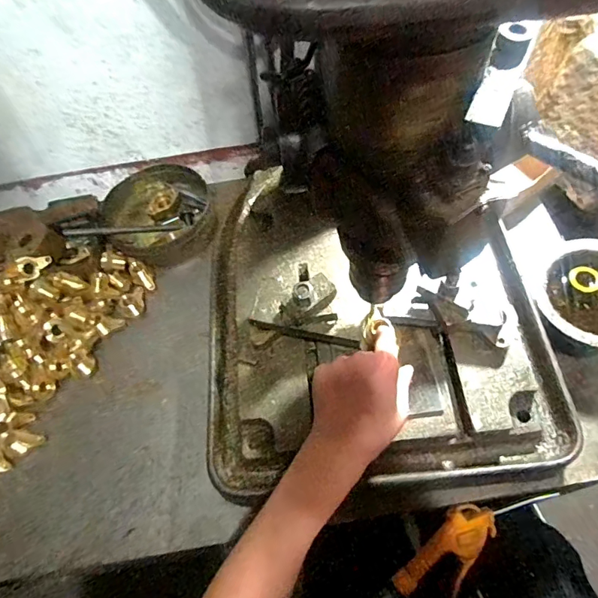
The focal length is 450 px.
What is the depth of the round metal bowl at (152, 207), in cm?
66.7
